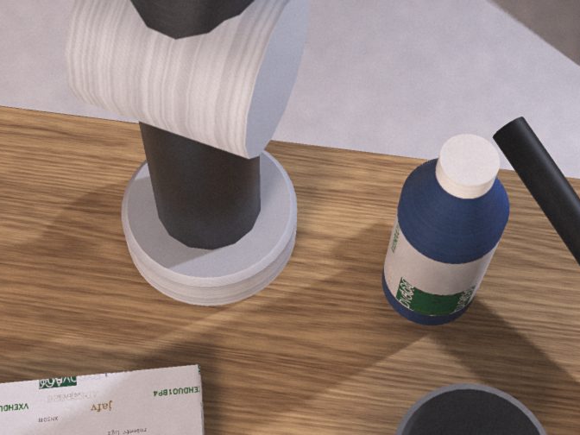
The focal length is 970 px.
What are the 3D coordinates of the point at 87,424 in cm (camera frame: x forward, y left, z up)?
(54.2, 11.3, -11.5)

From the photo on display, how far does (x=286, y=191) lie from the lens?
0.59 meters

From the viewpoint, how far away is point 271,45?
41.6cm

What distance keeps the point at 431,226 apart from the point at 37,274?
9.91 inches

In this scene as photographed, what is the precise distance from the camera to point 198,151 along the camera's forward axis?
47.7 cm

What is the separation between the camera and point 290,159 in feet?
2.11

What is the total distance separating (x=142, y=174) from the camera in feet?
1.95

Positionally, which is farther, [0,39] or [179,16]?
[0,39]

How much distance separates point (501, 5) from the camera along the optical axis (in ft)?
5.14

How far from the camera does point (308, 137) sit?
4.712ft

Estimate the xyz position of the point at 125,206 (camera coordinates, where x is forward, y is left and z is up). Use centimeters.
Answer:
(58.5, 9.9, 0.6)

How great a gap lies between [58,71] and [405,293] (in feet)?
3.44

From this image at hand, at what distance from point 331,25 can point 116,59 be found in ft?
3.77

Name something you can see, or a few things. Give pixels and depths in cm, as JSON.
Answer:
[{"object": "bottle", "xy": [445, 231], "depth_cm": 49.5}]

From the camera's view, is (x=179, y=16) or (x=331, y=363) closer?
(x=179, y=16)

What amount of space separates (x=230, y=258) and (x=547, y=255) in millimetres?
203

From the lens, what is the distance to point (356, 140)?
4.710 feet
